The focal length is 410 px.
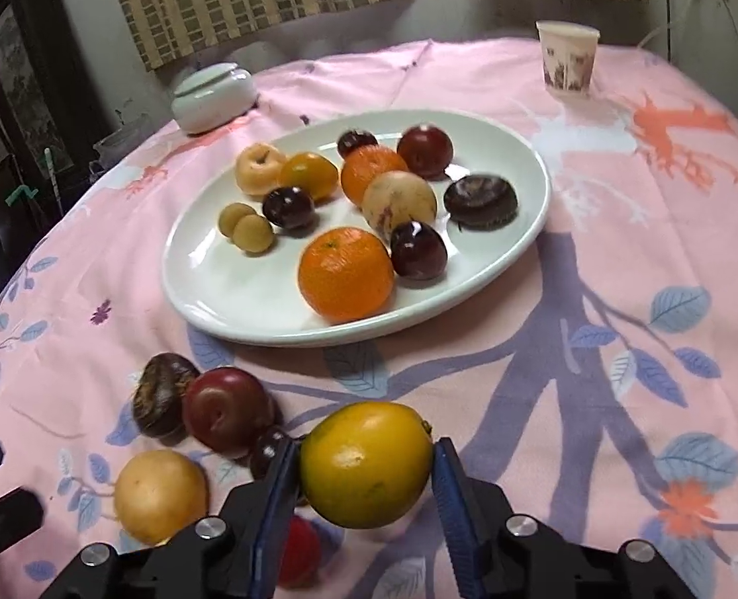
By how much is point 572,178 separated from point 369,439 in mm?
250

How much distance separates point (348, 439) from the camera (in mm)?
104

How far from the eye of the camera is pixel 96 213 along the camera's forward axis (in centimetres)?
44.9

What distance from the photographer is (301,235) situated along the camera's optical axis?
270mm

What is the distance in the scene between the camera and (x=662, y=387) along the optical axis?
14.2 centimetres

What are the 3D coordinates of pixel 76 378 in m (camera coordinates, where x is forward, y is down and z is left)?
(0.235, 0.050, 0.212)

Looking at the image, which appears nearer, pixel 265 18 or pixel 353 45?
pixel 265 18

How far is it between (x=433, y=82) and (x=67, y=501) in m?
0.560

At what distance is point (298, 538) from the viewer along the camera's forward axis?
119 millimetres

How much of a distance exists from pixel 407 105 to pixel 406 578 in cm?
45.0

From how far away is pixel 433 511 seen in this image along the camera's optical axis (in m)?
0.136

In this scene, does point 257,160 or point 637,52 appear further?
point 637,52

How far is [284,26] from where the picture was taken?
1.040 meters

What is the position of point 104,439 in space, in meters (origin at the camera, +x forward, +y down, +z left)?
(0.191, 0.077, 0.156)

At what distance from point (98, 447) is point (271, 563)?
0.604 feet

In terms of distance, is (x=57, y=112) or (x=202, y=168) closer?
(x=202, y=168)

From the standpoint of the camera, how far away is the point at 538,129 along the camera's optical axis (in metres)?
0.327
